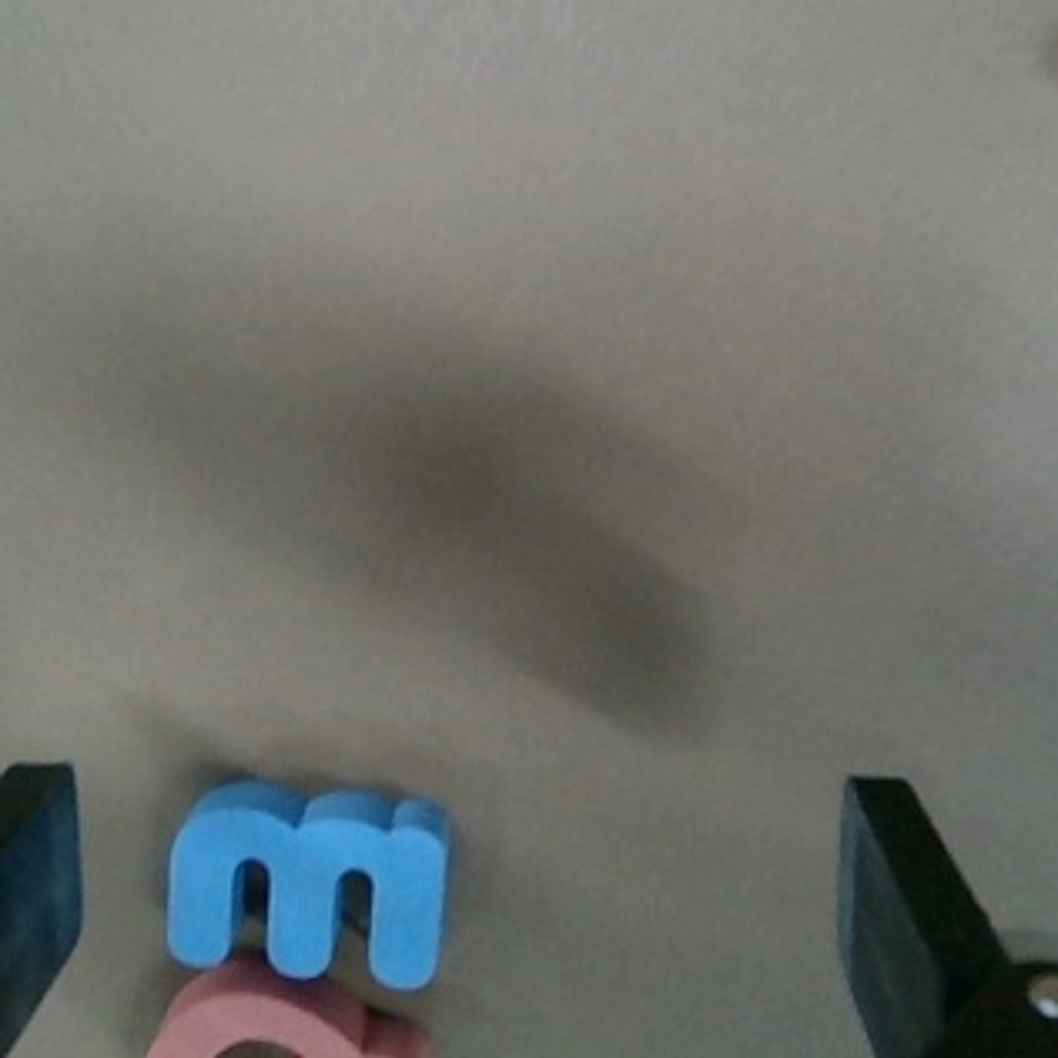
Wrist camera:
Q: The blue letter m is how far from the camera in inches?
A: Approximately 6.7 inches.
